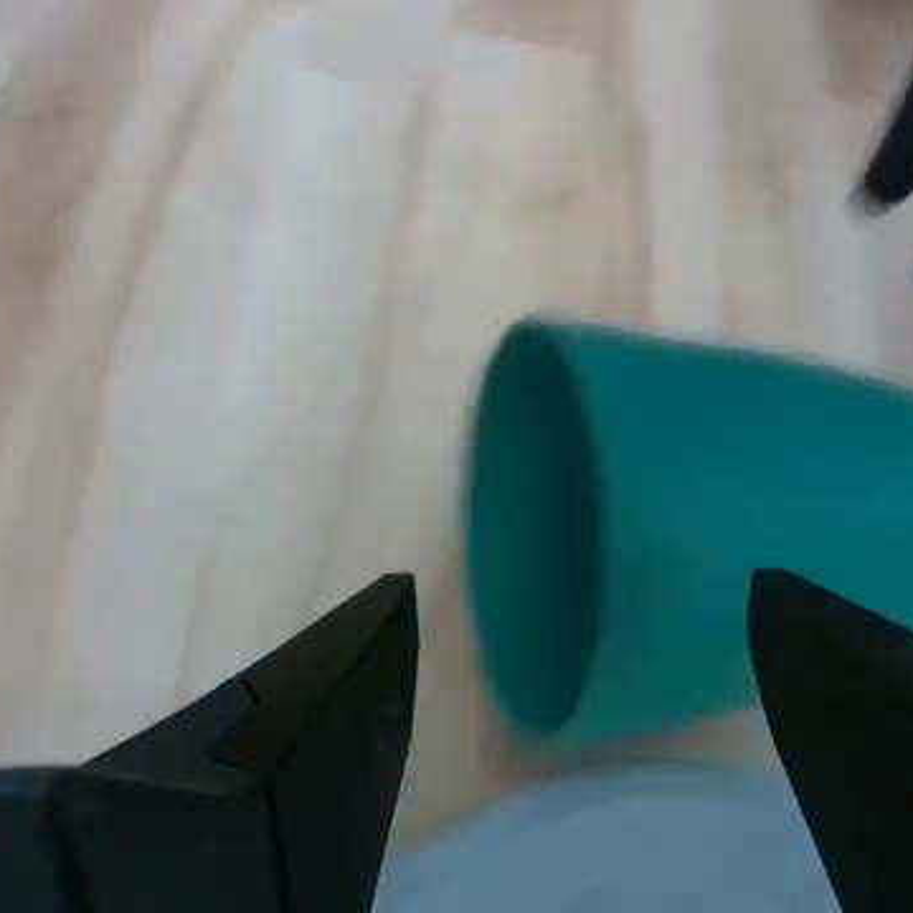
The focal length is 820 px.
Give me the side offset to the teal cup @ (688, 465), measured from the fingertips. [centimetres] Right: 1.8cm
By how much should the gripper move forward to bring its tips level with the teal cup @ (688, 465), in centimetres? Around 2.6cm
